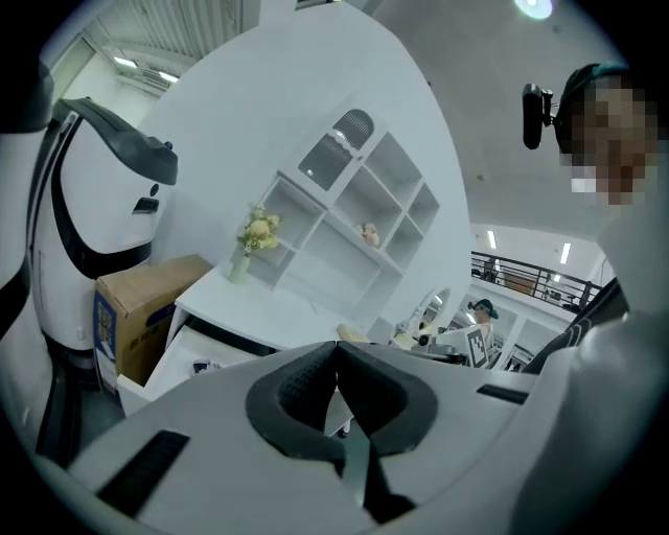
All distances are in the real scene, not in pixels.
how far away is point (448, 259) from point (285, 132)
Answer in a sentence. A straight line from point (285, 132) to point (448, 259) would be 214.8cm long.
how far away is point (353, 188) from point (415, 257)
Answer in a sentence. A straight line from point (415, 257) to point (353, 188) would be 69.0cm long.
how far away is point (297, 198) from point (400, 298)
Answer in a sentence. A straight line from point (400, 298) to point (297, 198) would be 134.5cm long.
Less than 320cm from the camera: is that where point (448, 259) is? Yes.
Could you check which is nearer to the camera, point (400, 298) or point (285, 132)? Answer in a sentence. Between point (400, 298) and point (285, 132), the one that comes first in depth is point (285, 132).
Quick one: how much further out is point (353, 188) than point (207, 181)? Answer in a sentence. The extra depth of point (353, 188) over point (207, 181) is 32.6cm.
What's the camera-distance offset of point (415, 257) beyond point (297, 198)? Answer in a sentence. Relative to the camera, point (415, 257) is deeper than point (297, 198) by 28.1cm.
